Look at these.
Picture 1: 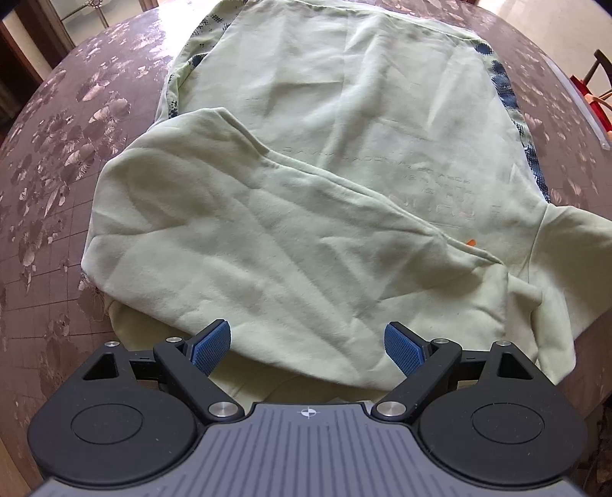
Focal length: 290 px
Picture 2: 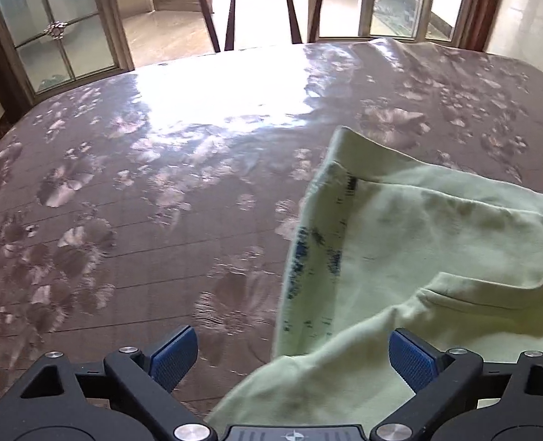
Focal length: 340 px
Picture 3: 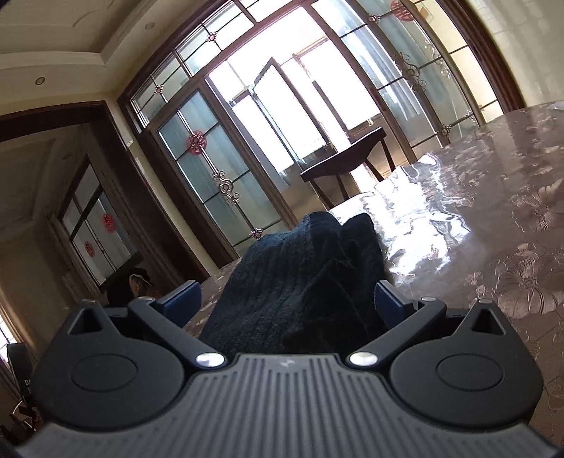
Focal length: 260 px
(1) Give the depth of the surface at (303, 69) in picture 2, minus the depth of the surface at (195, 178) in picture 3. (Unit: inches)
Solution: -90.8
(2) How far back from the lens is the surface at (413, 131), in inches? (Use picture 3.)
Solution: 80.2
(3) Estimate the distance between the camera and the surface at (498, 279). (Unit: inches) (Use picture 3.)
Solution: 6.4
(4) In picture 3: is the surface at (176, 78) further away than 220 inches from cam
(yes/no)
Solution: no
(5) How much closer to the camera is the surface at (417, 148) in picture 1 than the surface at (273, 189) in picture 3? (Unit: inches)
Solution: 90.3
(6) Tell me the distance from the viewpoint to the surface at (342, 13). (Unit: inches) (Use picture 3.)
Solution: 69.8
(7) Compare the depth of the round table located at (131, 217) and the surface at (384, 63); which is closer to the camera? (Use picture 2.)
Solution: round table located at (131, 217)
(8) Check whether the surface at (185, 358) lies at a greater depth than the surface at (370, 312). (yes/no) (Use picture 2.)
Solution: no
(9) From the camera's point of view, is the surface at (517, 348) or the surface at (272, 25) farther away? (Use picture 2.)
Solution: surface at (272, 25)
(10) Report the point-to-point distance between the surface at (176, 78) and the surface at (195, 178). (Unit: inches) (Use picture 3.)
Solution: 47.4
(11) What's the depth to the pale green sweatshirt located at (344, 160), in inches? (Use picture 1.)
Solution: 9.6
